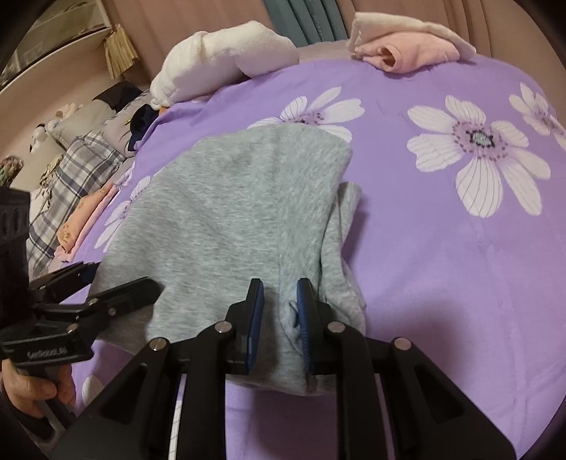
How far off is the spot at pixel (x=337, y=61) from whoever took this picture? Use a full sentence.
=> In this image, the depth of the spot at pixel (x=337, y=61) is roughly 37.6 centimeters.
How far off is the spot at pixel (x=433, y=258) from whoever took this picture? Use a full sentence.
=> In this image, the depth of the spot at pixel (x=433, y=258) is roughly 11.5 centimeters.
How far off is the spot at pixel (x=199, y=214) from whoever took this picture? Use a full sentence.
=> In this image, the depth of the spot at pixel (x=199, y=214) is roughly 14.9 centimeters.
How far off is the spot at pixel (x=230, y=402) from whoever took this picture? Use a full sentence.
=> In this image, the depth of the spot at pixel (x=230, y=402) is roughly 10.0 centimeters.
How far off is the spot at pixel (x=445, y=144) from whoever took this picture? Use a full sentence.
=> In this image, the depth of the spot at pixel (x=445, y=144) is roughly 18.2 centimeters.
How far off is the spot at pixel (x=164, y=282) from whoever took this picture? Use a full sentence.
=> In this image, the depth of the spot at pixel (x=164, y=282) is roughly 12.5 centimeters.
